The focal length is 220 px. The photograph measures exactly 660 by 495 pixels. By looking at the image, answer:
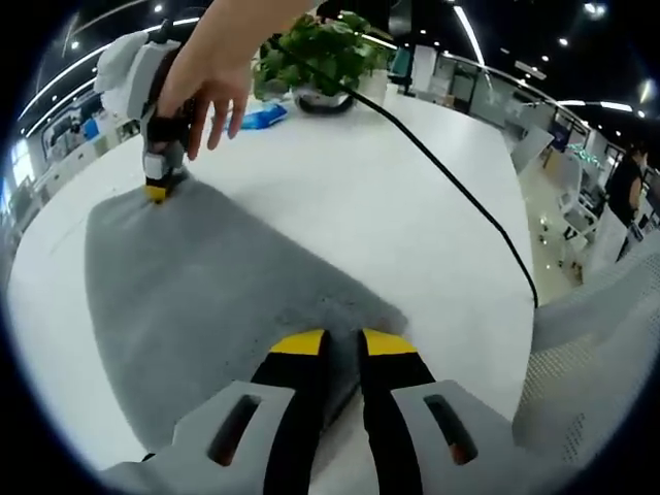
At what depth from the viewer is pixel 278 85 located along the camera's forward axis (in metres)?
0.477

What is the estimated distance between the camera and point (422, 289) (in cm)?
15.6

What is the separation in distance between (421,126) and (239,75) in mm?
550

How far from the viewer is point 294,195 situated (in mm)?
230

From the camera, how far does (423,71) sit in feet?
13.925

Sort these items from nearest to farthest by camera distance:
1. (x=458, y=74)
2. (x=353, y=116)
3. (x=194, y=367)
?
1. (x=194, y=367)
2. (x=353, y=116)
3. (x=458, y=74)

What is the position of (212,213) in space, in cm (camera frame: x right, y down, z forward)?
(-12.0, -2.5, 18.5)

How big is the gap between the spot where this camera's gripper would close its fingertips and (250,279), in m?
0.066

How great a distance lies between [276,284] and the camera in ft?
0.467

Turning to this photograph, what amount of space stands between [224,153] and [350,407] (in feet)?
1.243

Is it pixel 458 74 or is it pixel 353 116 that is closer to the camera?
pixel 353 116

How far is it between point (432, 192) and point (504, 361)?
0.714 ft

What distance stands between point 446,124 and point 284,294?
2.593 feet

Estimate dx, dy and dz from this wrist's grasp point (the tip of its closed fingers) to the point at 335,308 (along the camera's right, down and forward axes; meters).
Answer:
(0.001, -0.008, 0.009)

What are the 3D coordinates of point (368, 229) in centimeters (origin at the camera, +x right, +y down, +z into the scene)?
(2.8, -1.0, 20.0)

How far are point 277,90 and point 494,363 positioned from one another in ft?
2.312

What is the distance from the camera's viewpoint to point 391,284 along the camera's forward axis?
15.7 cm

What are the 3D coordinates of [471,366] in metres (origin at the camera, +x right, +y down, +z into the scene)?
(0.090, 0.085, 0.109)

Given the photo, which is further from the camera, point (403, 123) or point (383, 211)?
point (403, 123)

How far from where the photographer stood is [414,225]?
210 mm

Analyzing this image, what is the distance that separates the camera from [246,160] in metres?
0.291

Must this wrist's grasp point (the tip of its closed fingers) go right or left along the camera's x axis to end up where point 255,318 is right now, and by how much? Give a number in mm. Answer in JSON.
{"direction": "left", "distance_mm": 50}

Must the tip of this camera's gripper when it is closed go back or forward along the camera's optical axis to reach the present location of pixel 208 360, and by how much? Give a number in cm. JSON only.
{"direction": "back", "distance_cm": 2.2}

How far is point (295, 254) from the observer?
162 mm

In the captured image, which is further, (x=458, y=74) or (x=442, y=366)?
(x=458, y=74)

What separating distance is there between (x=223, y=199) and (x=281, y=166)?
10.5cm

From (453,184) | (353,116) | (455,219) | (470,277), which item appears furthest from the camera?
(353,116)
